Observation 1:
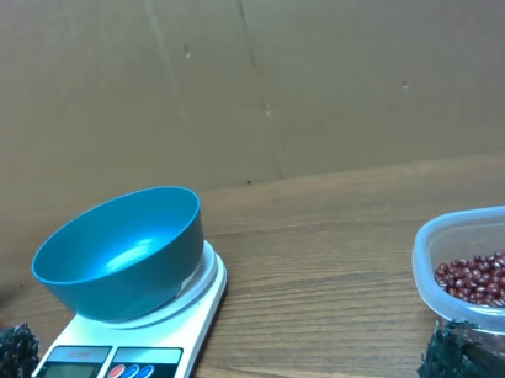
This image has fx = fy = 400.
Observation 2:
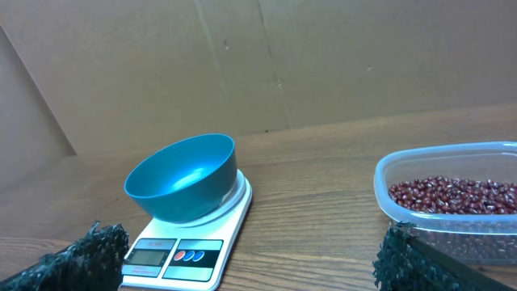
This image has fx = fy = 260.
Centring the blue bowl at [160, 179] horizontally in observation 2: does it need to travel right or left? right
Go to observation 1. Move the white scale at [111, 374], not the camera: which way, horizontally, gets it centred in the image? right
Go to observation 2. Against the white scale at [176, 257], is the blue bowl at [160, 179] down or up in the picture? up
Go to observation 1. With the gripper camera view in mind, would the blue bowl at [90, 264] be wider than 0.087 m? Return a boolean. True
